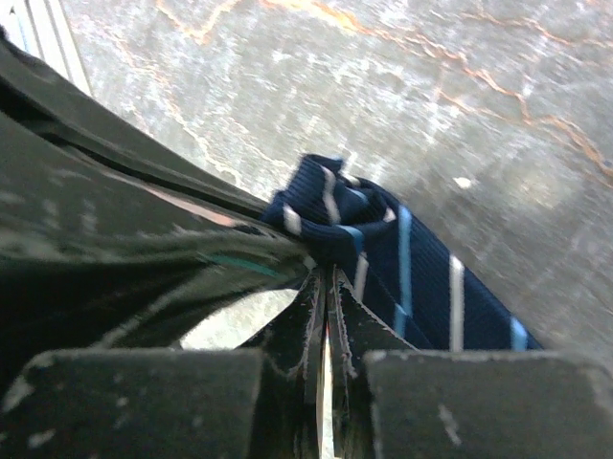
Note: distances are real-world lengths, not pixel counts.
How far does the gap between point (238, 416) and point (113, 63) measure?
0.318 meters

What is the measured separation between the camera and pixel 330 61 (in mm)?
170

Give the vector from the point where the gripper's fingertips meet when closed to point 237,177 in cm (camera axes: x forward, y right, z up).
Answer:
(5.2, -4.0, 4.2)

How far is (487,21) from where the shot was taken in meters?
0.130

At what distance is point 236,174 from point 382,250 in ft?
0.297

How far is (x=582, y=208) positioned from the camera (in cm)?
10.9

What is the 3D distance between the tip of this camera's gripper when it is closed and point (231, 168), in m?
0.085

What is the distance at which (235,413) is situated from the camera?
0.104ft

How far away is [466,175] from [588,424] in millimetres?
111

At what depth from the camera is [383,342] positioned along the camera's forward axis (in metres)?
0.082

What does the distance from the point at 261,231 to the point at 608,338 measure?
0.094 metres

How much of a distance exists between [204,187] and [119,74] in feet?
0.793

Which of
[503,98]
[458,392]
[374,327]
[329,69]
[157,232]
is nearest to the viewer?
[458,392]

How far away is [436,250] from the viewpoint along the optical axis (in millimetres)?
133

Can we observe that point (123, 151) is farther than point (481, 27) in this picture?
No

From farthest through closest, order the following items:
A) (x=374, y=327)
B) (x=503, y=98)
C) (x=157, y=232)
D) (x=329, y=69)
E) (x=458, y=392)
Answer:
(x=329, y=69) → (x=503, y=98) → (x=374, y=327) → (x=157, y=232) → (x=458, y=392)

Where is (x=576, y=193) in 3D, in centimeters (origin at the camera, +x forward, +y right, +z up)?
(11.0, 7.5, 1.0)

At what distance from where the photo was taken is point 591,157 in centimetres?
10.9

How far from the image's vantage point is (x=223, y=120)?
21.1cm

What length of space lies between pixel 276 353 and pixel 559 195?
92 mm

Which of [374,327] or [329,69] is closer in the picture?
[374,327]

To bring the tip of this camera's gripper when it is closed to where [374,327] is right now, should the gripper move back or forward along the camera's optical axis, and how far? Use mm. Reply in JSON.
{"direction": "back", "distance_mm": 58}

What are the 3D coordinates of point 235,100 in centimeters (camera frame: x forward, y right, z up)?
(20.7, -3.5, 6.4)

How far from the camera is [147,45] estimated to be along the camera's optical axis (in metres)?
0.266

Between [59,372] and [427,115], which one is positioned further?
[427,115]

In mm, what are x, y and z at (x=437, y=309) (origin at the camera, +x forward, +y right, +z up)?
(131, 42, -26)

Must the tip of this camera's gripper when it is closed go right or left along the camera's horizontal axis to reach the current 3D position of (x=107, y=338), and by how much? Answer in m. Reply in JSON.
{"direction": "left", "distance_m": 0.046}
